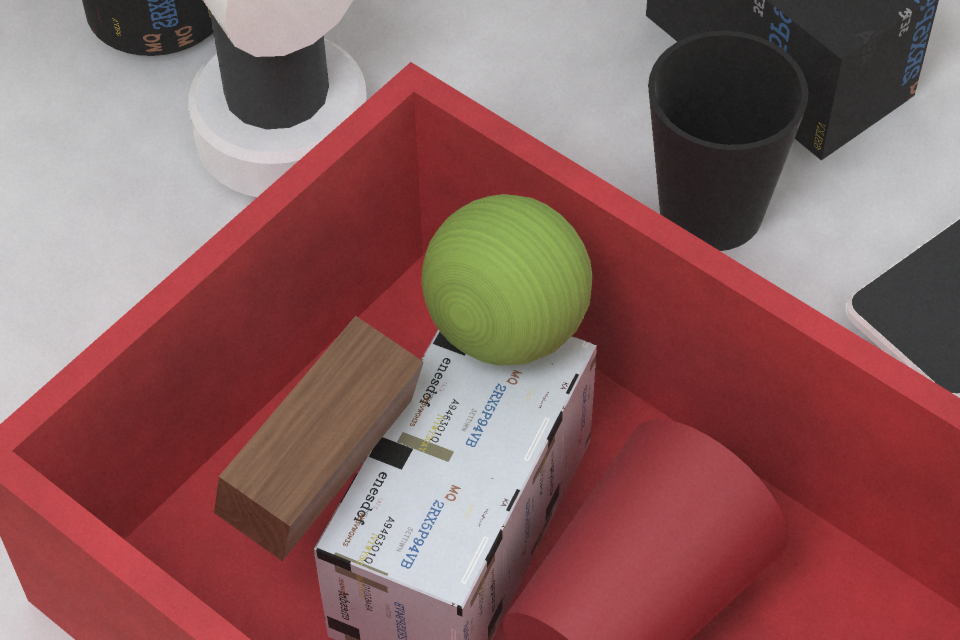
Please identify which of the cup at (728, 110) and the block at (317, 438) is nearest the camera.
[A] the cup
[B] the block
=> [B]
So is point (335, 187) further from the camera than 50 inches, would you say?
[A] Yes
[B] No
=> [B]
What is the depth value of the box at (456, 497)?
[A] 30.5 inches
[B] 44.7 inches
[C] 20.9 inches
[D] 14.3 inches
=> [A]
From the camera's viewpoint, is point (899, 256) closer in than point (636, 433)?
[A] No
[B] Yes
=> [A]
Where along the depth axis is point (563, 383), counting from the camera?
[A] 31.8 inches
[B] 52.8 inches
=> [A]
Point (14, 155) is how far from the camera?
[A] 152.6 inches
[B] 77.0 inches
[C] 19.6 inches
[D] 38.9 inches
=> [D]
Give me the depth of point (203, 403).
[A] 33.3 inches
[B] 121.1 inches
[C] 17.5 inches
[D] 63.5 inches
=> [A]
